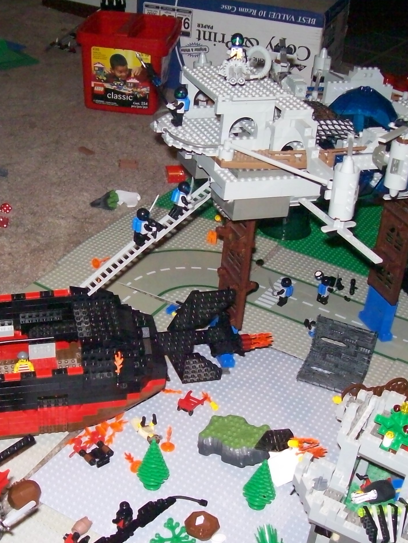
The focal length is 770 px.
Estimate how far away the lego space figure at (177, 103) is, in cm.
85.0
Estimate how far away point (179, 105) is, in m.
0.838
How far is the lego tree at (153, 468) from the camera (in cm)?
80.2
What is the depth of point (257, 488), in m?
0.768
